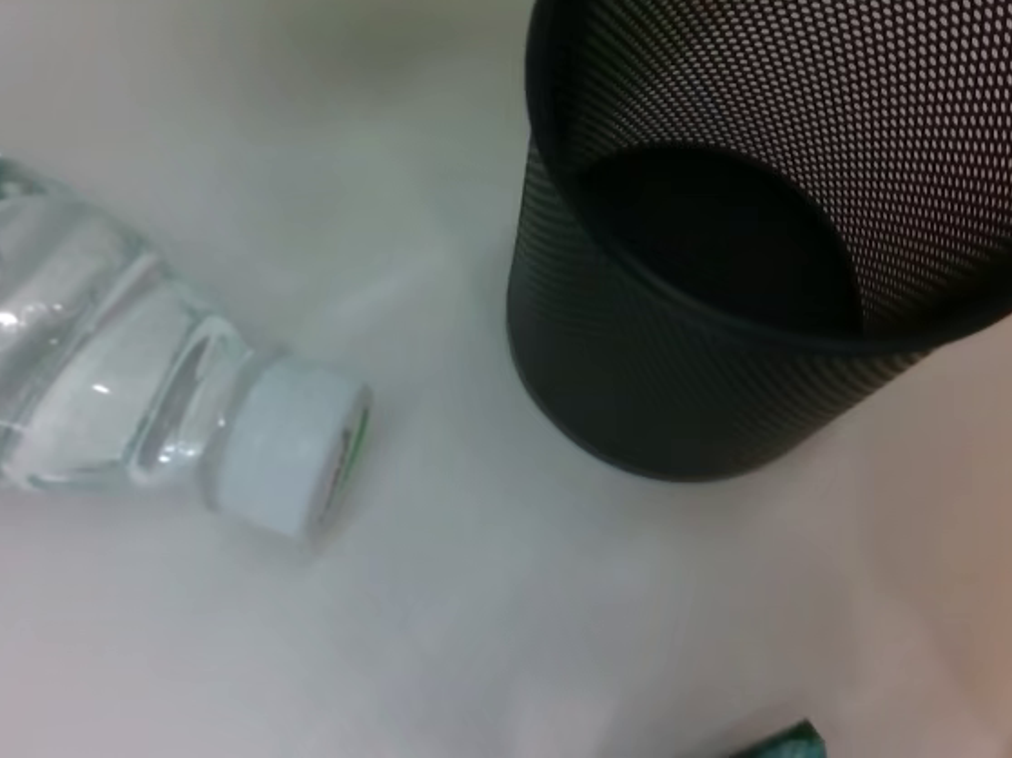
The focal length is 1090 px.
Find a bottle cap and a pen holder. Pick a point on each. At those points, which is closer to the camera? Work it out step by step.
Bottle cap: at (289, 443), depth ≈ 19.4 cm
Pen holder: at (788, 216), depth ≈ 25.7 cm
Comparison: 19.4 < 25.7
Closer: bottle cap
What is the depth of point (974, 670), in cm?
23.1
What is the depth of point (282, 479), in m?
0.195
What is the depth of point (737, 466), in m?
0.228
